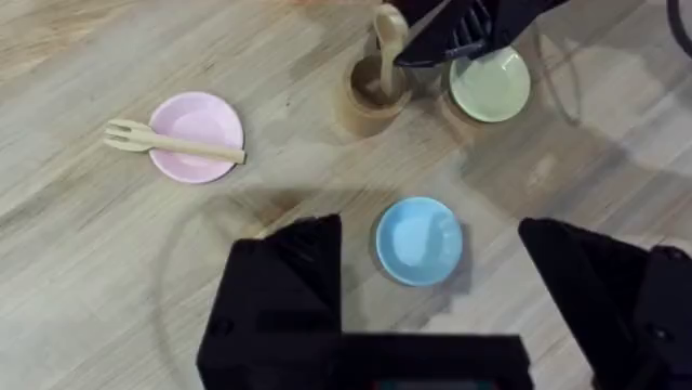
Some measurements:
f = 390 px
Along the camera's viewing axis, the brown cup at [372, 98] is 34.9 cm out.
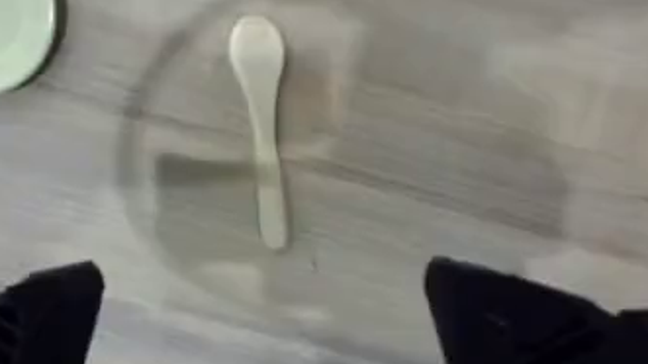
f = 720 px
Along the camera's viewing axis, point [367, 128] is 34.4 cm out.
